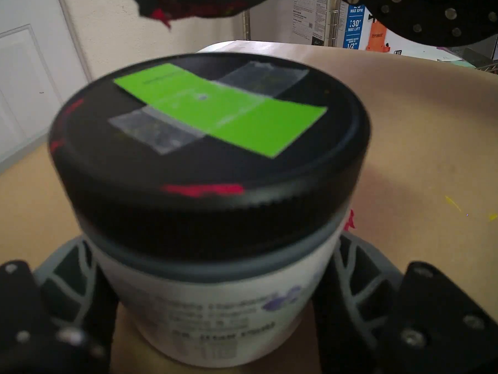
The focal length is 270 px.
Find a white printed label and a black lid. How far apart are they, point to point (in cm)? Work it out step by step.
White printed label: at (232, 323), depth ≈ 6.2 cm
Black lid: at (209, 199), depth ≈ 4.3 cm
Offset across the image ≈ 3.4 cm
Depth offset = 6.2 − 4.3 = 1.9 cm
Distance = √(offset across the image² + depth offset²) = √(3.4² + 1.9²) = 3.9 cm
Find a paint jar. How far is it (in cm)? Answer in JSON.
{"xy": [150, 169], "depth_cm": 4.8}
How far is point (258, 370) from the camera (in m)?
0.081
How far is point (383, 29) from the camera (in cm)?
56.8
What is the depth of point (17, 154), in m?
0.186
